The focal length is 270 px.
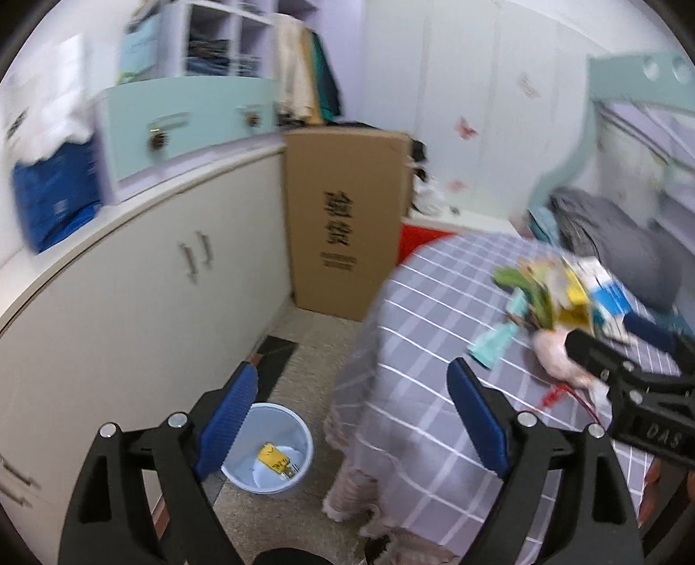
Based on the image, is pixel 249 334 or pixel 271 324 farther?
pixel 271 324

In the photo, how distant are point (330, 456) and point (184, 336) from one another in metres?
0.579

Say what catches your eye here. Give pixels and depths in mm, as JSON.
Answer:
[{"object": "floor bin", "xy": [278, 451], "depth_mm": 689}]

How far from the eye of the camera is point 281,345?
1.133 meters

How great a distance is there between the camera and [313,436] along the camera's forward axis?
808 mm

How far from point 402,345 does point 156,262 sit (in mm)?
558

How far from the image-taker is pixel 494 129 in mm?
1190

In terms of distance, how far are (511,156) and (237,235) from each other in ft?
4.857

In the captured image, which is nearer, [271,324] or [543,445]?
[543,445]

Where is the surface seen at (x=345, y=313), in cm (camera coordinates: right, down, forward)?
(-0.8, 14.4, 126.6)

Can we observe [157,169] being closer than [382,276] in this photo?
Yes

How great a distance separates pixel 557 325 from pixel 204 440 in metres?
0.305

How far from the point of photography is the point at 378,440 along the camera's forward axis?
0.199m

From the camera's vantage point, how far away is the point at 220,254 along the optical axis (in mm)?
742

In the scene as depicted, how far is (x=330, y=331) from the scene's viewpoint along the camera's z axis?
3.990 ft

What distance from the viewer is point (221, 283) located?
768 mm

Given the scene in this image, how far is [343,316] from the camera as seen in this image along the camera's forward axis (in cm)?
128.2

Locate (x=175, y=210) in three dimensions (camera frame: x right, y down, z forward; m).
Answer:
(-0.403, -0.172, 0.534)
